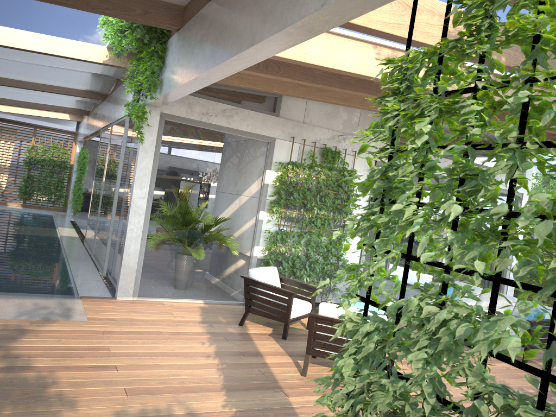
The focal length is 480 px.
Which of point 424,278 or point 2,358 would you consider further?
point 424,278

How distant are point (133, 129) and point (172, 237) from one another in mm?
1663

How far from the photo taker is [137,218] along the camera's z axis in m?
6.66

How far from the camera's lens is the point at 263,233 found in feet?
24.9

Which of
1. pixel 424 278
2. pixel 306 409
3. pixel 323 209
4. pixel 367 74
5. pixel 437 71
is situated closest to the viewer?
pixel 437 71

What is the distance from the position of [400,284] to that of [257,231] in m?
5.70

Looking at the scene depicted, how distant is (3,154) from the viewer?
17.6 m

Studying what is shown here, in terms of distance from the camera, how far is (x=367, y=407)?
195 cm

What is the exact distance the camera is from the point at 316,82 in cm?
618

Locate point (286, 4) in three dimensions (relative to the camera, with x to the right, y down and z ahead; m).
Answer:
(0.05, -1.24, 2.91)

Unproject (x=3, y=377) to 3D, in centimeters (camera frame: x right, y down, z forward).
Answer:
(-213, 131, 374)

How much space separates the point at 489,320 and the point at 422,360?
0.33 metres

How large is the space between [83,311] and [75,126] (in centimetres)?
1455

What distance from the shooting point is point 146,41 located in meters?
5.69

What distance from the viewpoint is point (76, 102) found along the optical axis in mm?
13842

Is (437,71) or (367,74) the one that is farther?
(367,74)

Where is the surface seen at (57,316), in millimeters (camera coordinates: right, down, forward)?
(-2504, 1232, 5475)

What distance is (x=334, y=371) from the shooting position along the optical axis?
2120 millimetres

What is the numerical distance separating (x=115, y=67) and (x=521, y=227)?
27.0 feet

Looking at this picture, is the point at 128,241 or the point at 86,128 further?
the point at 86,128

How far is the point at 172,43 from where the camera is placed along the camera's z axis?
5611 mm

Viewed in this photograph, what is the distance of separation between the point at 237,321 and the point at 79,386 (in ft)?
9.40

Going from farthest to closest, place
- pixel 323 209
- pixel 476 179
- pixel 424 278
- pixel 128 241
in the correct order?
pixel 424 278
pixel 323 209
pixel 128 241
pixel 476 179
